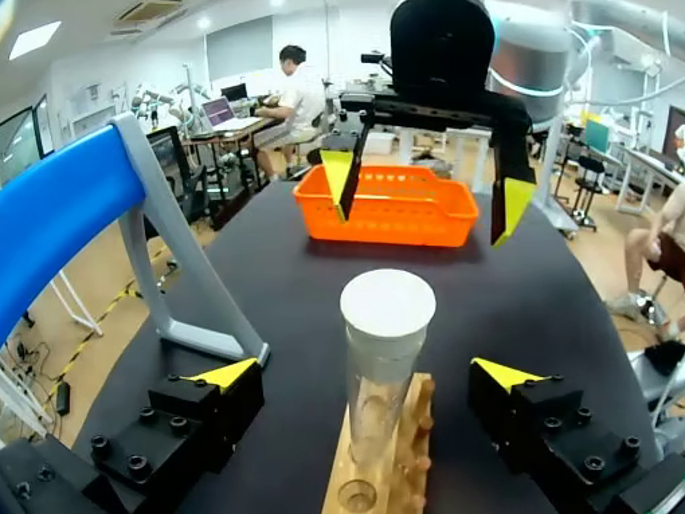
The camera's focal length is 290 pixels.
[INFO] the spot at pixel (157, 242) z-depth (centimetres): 207.4
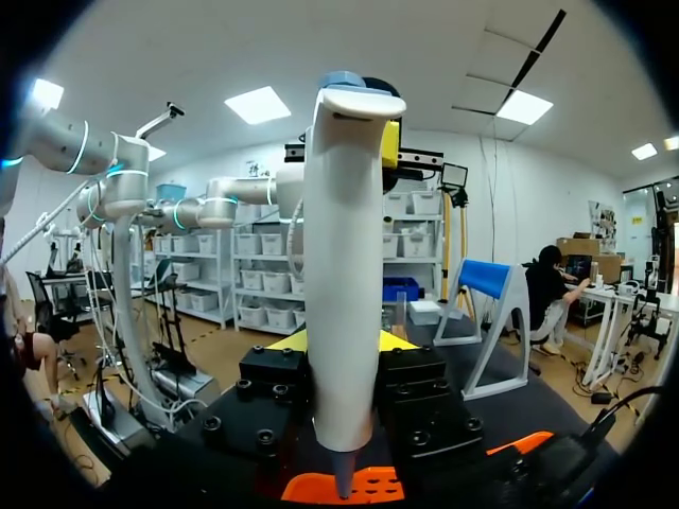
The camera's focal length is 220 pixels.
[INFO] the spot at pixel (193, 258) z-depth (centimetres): 313.9
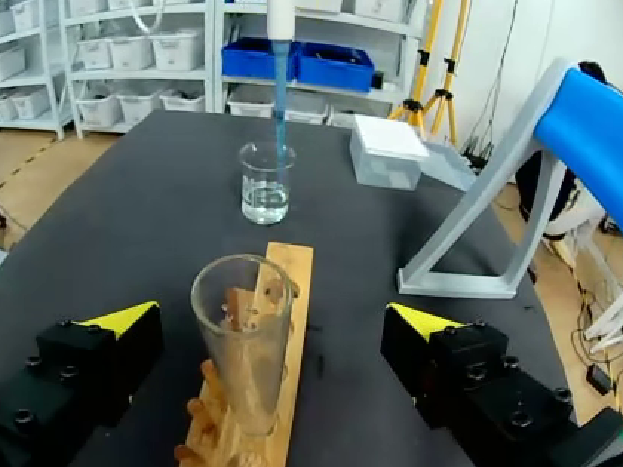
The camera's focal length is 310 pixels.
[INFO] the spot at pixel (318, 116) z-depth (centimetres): 182.4
